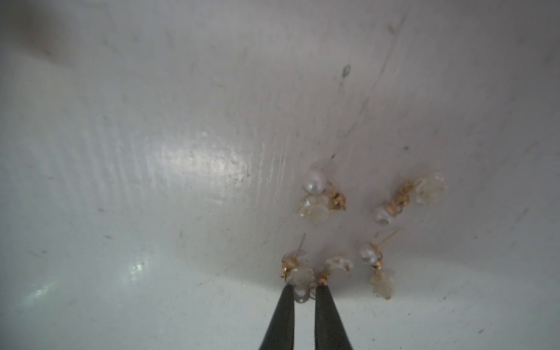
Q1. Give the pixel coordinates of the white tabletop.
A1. <151, 121>

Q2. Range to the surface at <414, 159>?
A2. 65 mm

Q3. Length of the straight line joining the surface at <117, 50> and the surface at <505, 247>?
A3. 151 mm

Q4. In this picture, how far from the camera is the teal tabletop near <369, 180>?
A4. Not visible

